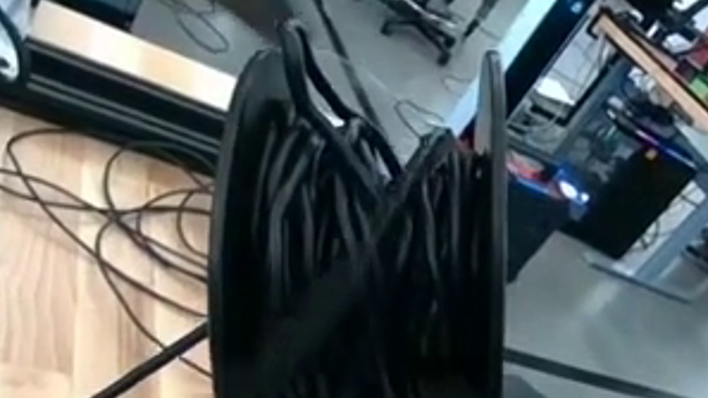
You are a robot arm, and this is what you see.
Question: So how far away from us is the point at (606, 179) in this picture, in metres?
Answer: 3.331 m

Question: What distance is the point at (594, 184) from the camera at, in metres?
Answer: 3.392 m

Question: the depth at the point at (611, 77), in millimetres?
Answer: 3628 mm

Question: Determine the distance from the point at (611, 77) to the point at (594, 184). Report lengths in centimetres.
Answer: 57.5 cm

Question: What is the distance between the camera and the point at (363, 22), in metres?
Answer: 4.195 m

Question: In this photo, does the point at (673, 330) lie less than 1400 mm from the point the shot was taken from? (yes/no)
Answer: no

